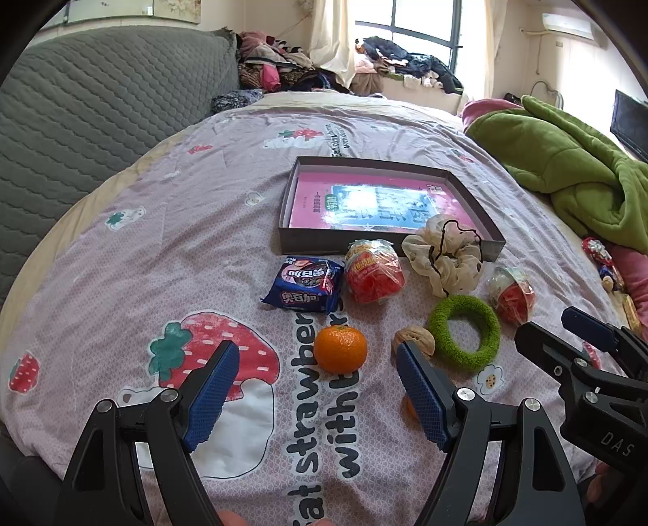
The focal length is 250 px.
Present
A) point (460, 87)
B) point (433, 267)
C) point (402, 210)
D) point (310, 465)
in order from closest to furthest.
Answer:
1. point (310, 465)
2. point (433, 267)
3. point (402, 210)
4. point (460, 87)

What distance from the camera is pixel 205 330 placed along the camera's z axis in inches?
7.94

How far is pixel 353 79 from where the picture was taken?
196.1cm

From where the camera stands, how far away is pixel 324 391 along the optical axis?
0.175m

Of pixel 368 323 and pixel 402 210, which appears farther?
pixel 402 210

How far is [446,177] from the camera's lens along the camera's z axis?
0.426 meters

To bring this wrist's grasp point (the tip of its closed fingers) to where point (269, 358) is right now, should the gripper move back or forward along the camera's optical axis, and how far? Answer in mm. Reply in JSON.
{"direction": "forward", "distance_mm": 62}

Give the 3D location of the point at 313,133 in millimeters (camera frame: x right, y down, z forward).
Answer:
(-18, -382, 586)

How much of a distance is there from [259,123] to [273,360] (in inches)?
29.07

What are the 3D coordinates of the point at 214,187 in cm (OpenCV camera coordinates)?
(-18.3, -15.7, 38.5)

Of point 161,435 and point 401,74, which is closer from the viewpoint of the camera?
point 161,435

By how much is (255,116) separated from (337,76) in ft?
5.523

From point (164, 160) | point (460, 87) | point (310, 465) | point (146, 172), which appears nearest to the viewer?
point (310, 465)

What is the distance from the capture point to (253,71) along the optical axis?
1.301m

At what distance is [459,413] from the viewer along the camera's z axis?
0.066 m

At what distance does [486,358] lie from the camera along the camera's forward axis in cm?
16.9

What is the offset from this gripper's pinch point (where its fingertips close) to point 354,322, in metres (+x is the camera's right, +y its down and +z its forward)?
(0.031, 0.005, 0.089)

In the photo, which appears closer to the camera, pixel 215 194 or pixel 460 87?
pixel 215 194

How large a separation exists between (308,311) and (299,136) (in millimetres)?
522

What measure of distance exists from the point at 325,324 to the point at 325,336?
0.040 m

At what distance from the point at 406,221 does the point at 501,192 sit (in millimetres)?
345

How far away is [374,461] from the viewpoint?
0.137 m

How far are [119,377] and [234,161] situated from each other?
17.78 inches

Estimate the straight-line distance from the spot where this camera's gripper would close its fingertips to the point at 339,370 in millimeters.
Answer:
58

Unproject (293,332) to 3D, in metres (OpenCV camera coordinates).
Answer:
(-0.023, 0.047, 0.211)

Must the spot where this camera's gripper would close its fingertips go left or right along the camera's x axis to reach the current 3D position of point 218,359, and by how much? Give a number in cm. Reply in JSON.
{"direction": "left", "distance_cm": 4.3}

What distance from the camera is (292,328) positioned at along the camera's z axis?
214 mm
